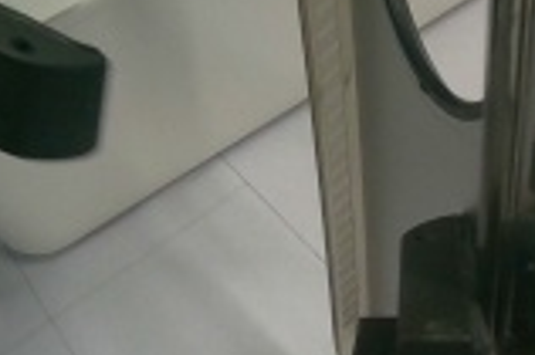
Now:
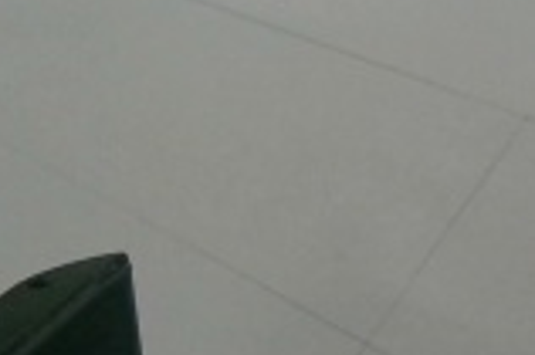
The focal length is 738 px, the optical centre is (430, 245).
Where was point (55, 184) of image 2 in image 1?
out of view
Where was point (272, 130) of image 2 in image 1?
out of view
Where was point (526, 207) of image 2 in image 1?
out of view
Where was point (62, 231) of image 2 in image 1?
out of view
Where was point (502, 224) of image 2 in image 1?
out of view
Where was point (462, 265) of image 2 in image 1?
out of view
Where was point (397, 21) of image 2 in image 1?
out of view
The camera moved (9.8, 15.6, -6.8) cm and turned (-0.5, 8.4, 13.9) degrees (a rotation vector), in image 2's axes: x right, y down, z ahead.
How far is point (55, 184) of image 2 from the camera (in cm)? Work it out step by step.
Same point in image 1: out of view, so can't triangulate
Depth by eye ≈ 25.9 cm
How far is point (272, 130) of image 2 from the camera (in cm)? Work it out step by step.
Same point in image 1: out of view, so can't triangulate
Depth by eye ≈ 25.7 cm
